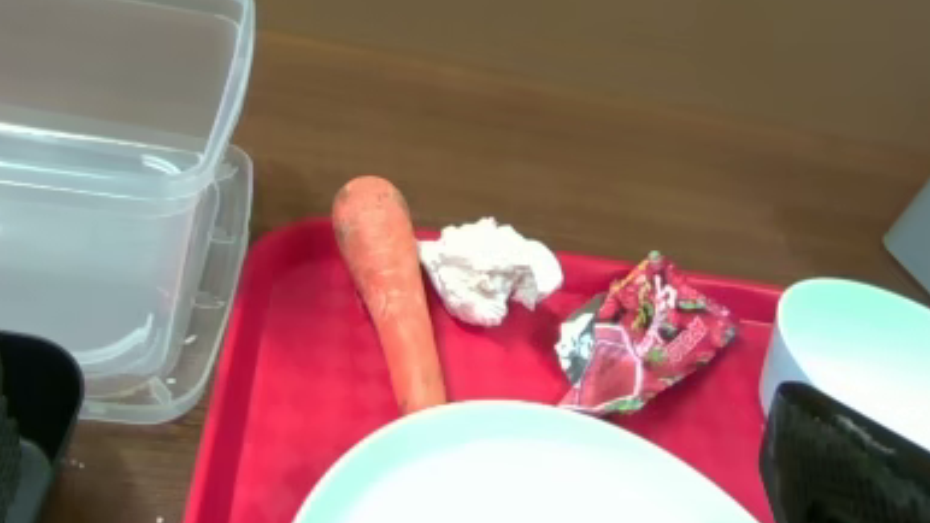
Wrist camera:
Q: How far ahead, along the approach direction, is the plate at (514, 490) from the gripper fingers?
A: 12.7 centimetres or so.
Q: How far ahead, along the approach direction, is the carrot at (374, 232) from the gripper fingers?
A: 22.8 centimetres or so.
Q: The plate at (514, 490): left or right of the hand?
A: Right, judging by the image.
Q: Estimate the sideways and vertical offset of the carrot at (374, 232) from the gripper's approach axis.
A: Go 0.7 centimetres left and 11.6 centimetres down.
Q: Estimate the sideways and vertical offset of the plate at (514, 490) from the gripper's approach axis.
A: It's 4.5 centimetres right and 16.2 centimetres down.
